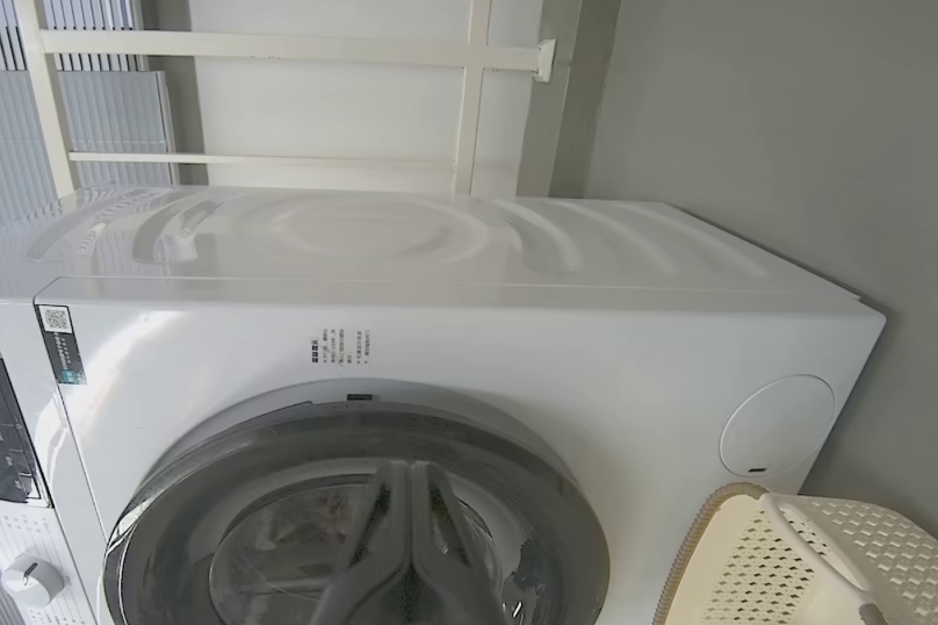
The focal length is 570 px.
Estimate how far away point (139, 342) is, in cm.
41.3
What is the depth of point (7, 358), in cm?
42.6
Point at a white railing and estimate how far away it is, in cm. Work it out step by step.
Pixel: (468, 54)
Opposite edges: (30, 81), (482, 81)
Size in the image = 482 - 30 = 452 px
True size ≈ 78.9 cm
Depth = focal length * true size / size in the image = 570 * 78.9 / 452 = 99.5 cm
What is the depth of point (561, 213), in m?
0.639
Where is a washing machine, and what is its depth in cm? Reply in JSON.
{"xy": [189, 347], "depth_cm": 41.6}
